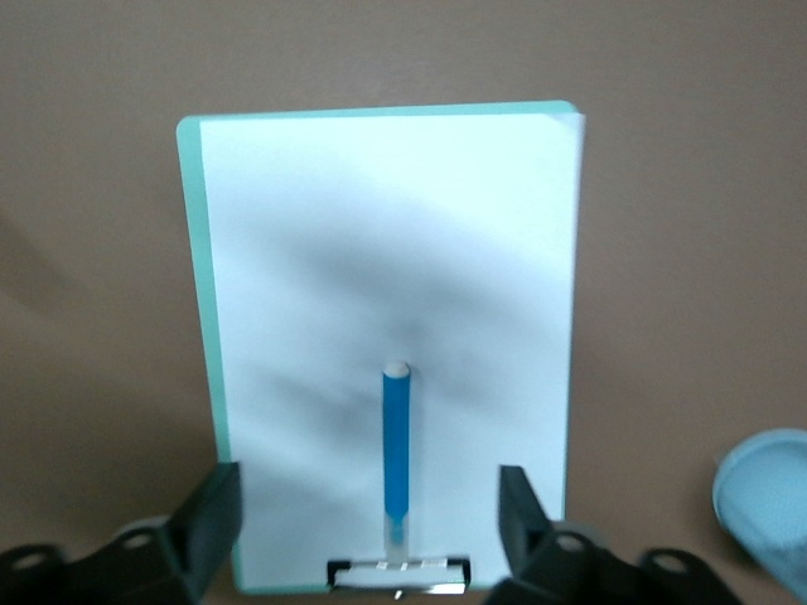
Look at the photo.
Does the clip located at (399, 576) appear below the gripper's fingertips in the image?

Yes.

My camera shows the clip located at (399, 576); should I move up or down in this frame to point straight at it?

Down.

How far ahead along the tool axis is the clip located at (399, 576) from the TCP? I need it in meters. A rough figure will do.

Approx. 0.14 metres.

